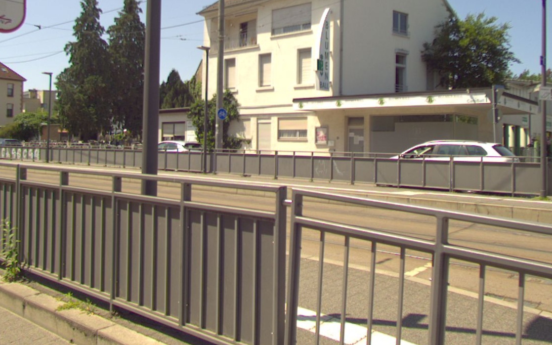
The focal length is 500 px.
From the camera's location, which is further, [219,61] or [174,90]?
[174,90]

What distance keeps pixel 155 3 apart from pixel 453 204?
856cm

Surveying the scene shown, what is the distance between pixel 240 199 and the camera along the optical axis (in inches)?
531

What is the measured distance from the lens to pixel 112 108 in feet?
167

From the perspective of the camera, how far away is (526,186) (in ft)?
40.1

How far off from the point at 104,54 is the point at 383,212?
45.4 m

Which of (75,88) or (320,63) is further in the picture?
(75,88)

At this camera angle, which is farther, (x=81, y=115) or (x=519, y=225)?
(x=81, y=115)

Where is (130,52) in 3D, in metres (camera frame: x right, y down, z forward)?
(-15.24, -12.19, 51.14)

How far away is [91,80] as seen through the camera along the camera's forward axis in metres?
47.5

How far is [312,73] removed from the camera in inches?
1133

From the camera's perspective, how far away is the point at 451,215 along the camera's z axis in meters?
10.6

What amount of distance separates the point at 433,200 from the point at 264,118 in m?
21.1

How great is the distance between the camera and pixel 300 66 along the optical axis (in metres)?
29.5

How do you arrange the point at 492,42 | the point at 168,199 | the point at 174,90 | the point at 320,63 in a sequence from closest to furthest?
the point at 168,199, the point at 320,63, the point at 492,42, the point at 174,90

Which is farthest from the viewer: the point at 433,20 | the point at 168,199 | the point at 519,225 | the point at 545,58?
the point at 433,20

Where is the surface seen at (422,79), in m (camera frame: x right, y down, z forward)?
(9.38, -5.83, 32.73)

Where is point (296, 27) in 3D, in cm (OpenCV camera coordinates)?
(121, -831, 2934)

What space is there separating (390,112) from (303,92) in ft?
18.2

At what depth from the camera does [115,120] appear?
168 ft

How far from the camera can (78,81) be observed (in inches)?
1903

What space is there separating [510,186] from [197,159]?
35.4 ft

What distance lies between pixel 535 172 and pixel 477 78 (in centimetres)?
2102
